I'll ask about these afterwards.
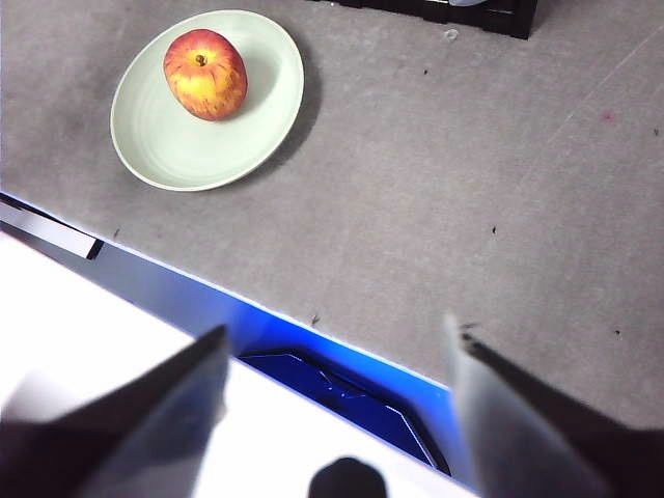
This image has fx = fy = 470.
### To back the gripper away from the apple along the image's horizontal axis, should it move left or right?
Right.

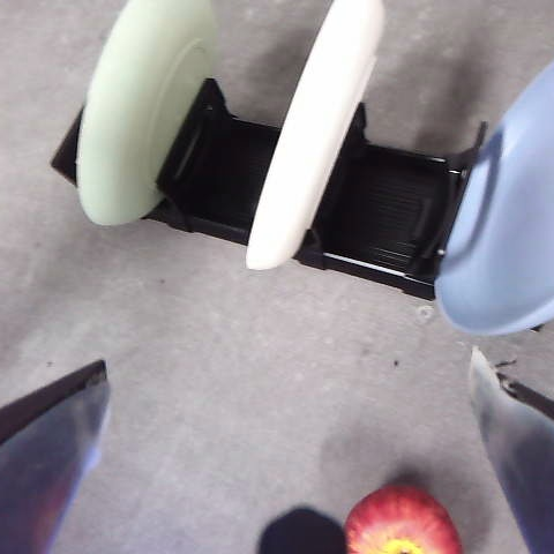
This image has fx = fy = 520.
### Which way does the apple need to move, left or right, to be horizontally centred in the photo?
Left.

